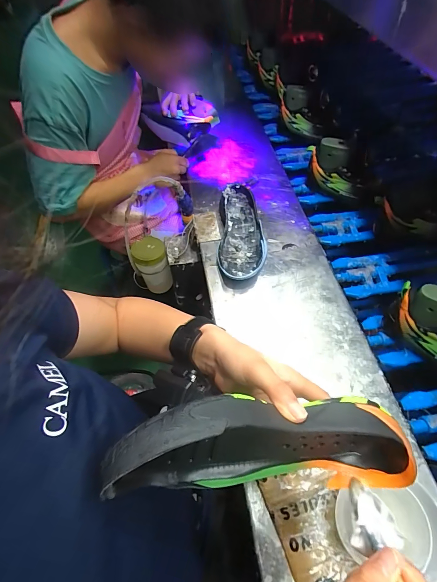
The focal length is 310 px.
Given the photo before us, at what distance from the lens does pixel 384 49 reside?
4.277 ft

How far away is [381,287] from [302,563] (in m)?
0.473

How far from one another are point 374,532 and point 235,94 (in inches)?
64.14

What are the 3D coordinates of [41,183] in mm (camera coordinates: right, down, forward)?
(-371, -226, 649)

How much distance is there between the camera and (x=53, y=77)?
0.557 meters

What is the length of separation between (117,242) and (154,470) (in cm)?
75.5

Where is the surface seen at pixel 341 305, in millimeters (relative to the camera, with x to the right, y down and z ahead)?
(218, 25, 549)

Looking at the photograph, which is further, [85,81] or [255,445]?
[85,81]

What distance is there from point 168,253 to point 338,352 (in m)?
0.405

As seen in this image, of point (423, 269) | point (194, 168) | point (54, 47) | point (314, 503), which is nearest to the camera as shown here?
point (314, 503)

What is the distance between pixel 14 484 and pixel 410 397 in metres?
0.521

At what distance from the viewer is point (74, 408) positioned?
227mm

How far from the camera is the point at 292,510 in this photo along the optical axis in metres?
0.373

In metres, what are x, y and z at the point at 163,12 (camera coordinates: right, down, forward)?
(-0.098, -0.491, 0.545)

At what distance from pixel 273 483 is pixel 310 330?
0.239 meters

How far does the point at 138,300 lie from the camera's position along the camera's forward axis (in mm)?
419

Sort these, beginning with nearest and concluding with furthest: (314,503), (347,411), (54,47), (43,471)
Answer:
(43,471), (347,411), (314,503), (54,47)

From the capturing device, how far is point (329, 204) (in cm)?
77.1

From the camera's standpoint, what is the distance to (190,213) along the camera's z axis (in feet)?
2.148

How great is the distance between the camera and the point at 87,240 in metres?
1.105

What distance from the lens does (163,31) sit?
1.872 feet

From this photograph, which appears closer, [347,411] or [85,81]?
[347,411]

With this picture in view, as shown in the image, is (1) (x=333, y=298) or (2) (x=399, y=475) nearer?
(2) (x=399, y=475)
